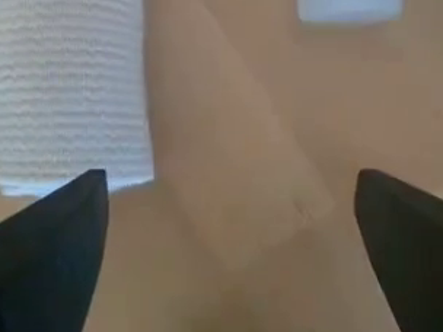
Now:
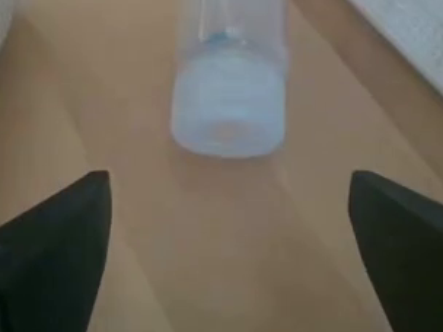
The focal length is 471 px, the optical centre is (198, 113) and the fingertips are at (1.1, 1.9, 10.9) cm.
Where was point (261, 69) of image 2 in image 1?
out of view
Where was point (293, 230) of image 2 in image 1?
[411, 81]
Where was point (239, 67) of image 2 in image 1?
out of view
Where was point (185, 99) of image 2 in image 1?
out of view
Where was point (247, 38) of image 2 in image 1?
out of view
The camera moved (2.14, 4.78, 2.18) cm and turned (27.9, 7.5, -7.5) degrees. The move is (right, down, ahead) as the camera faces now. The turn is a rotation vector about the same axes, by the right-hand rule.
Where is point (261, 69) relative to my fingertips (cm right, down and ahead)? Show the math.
Same point in image 1: out of view, so can't triangulate
Depth ~ 13.8 cm
Right of the camera = (x - centre x) * depth / focal length = (261 - 198) * 13.8 / 471 = 1.8 cm
Down from the camera = (y - centre y) * depth / focal length = (69 - 113) * 13.8 / 471 = -1.3 cm
Offset = (right, down, depth) - fingertips = (1.8, -1.3, 13.8) - (1.1, 1.9, 10.9) = (0.7, -3.2, 2.9) cm
Would closing now pinch that exact spot? no
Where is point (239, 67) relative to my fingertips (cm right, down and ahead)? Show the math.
Same point in image 1: out of view, so can't triangulate
Depth ~ 13.6 cm
Right of the camera = (x - centre x) * depth / focal length = (239 - 198) * 13.6 / 471 = 1.2 cm
Down from the camera = (y - centre y) * depth / focal length = (67 - 113) * 13.6 / 471 = -1.3 cm
Offset = (right, down, depth) - fingertips = (1.2, -1.3, 13.6) - (1.1, 1.9, 10.9) = (0.1, -3.2, 2.7) cm
Would closing now pinch that exact spot? no
